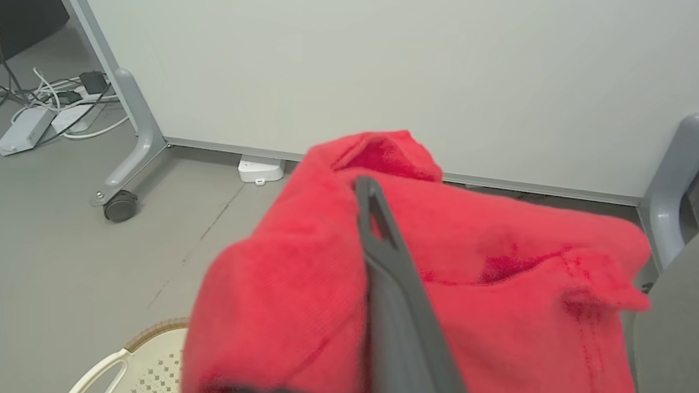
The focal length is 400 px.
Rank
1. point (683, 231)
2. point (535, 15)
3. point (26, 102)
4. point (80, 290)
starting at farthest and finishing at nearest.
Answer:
point (26, 102) → point (80, 290) → point (683, 231) → point (535, 15)

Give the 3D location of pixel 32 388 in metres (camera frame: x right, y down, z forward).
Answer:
(-0.466, 0.282, 0.583)

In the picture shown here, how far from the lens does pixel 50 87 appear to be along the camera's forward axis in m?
1.233

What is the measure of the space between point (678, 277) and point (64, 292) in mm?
880

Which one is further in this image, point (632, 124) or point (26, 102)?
point (26, 102)

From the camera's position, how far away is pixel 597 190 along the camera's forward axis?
0.629 meters

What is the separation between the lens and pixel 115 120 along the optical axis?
1.097 m

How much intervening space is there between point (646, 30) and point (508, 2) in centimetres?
16.3

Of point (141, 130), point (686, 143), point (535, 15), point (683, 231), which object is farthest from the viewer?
point (141, 130)

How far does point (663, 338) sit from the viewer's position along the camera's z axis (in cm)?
36.1

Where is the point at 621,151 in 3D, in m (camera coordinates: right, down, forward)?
(0.396, -0.065, 0.567)

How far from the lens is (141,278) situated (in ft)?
2.309

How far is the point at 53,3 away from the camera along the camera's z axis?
65.85 inches

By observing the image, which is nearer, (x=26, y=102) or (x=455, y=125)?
(x=455, y=125)

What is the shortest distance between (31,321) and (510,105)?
0.843 meters

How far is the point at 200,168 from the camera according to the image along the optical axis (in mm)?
910

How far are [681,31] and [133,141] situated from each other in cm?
111.0

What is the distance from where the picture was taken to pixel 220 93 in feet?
2.392

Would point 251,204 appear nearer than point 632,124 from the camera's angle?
No

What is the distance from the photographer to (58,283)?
0.712 meters

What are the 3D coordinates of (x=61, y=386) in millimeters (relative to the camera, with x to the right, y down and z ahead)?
(-419, 276, 581)

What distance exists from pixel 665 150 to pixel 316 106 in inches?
20.94

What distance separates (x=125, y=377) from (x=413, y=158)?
462mm
